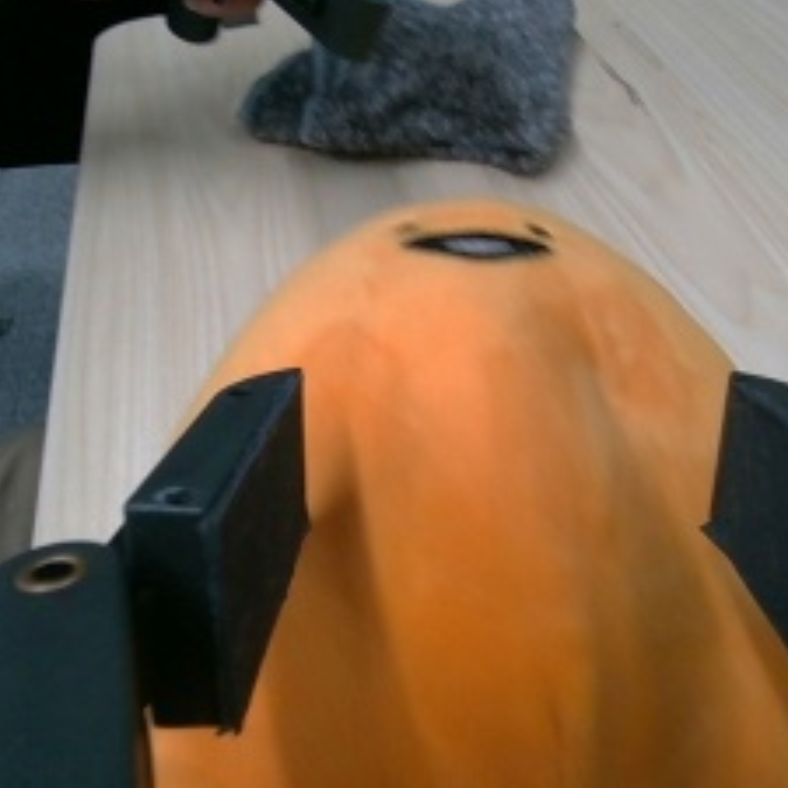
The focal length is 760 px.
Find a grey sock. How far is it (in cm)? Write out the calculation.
Pixel: (432, 68)
Opposite edges: (289, 57), (572, 80)
Apparent span = sqrt((572 - 289)^2 + (80 - 57)^2) = 284 px
Physical span: about 13.3 cm
Distance = focal length * physical span / apparent span = 760 * 13.3 / 284 = 35.6 cm
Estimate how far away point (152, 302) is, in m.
0.289
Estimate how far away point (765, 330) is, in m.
0.258
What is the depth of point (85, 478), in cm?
23.7
